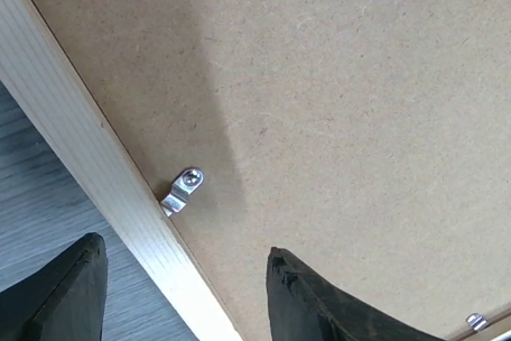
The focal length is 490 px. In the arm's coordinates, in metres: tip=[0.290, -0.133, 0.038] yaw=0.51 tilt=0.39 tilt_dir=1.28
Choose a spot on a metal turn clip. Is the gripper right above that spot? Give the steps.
Metal turn clip: pixel (184, 189)
Where the gripper would land: (170, 210)
Offset right in the image ~ 0.005 m
Offset up in the image ~ 0.006 m
Image right, in the arm's axes = (cos(yaw), sin(yaw)) = (cos(0.51), sin(0.51)) = (0.873, 0.488)
Image up, in the arm's axes = (-sin(yaw), cos(yaw)) = (-0.488, 0.873)
Move = offset right * image right + offset up * image up = 0.005 * (0.873, 0.488) + 0.006 * (-0.488, 0.873) = (0.001, 0.008) m
New position = tip + move = (0.290, -0.133) + (0.001, 0.008) = (0.291, -0.125) m
Length of the move = sqrt(0.001**2 + 0.008**2) = 0.008 m
Lined up (within 0.02 m)? 0.008 < 0.02, so yes
